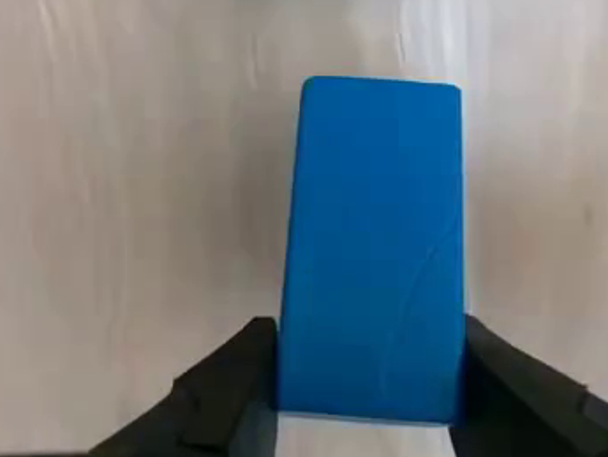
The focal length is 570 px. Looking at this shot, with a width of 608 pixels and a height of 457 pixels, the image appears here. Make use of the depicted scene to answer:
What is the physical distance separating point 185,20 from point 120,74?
0.019 m

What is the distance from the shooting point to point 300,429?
146 millimetres

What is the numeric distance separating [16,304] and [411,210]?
0.341ft

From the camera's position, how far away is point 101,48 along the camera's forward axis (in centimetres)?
12.8

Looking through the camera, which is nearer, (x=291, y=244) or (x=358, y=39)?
(x=291, y=244)

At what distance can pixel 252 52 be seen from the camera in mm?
126

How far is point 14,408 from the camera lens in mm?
149

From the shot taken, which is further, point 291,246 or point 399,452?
point 399,452

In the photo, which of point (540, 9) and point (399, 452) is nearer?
point (540, 9)

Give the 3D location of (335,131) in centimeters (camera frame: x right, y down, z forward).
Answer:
(0.5, -1.6, 9.8)

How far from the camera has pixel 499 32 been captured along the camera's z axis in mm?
122

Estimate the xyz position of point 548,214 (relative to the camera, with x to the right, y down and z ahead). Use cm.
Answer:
(5.6, -0.3, 13.0)

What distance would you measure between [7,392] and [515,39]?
15.0 centimetres

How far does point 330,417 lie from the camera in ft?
0.276

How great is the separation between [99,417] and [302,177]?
0.310 feet

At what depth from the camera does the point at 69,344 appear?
0.144 metres

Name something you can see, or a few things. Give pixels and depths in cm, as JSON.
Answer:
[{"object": "blue block", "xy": [376, 247], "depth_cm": 9.0}]

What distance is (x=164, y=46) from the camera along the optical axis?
0.127 meters
